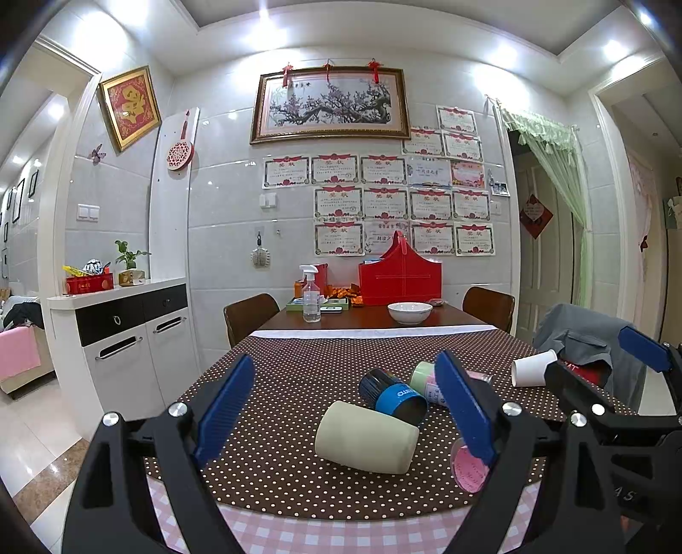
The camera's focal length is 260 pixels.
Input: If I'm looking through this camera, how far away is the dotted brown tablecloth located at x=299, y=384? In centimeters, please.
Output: 50 centimeters
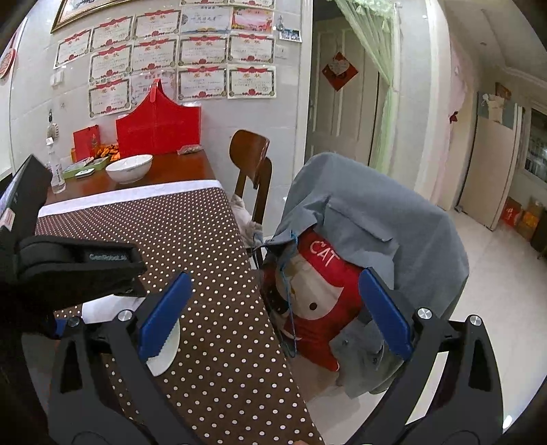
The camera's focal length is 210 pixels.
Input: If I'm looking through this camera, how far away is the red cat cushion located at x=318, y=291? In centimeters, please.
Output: 43 centimeters
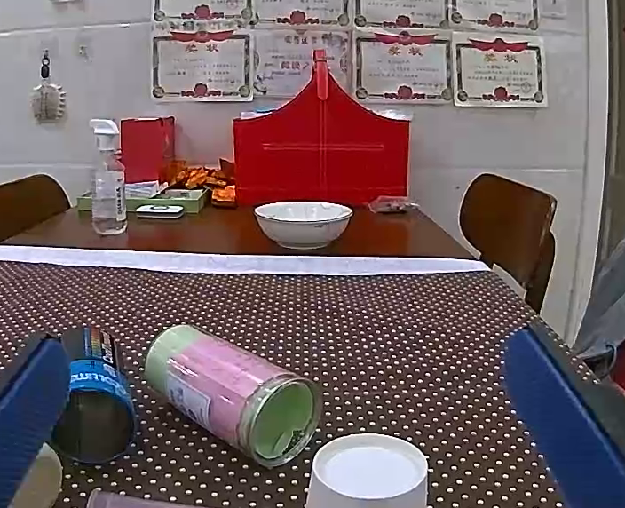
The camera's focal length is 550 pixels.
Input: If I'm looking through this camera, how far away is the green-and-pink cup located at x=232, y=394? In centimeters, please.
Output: 36 centimeters
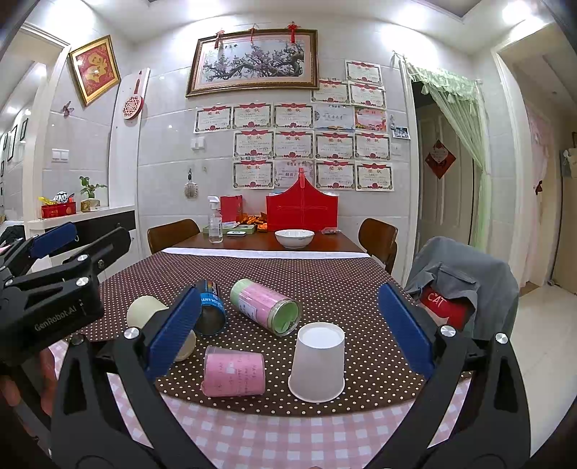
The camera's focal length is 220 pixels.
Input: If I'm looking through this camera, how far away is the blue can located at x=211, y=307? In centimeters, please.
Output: 34 centimeters
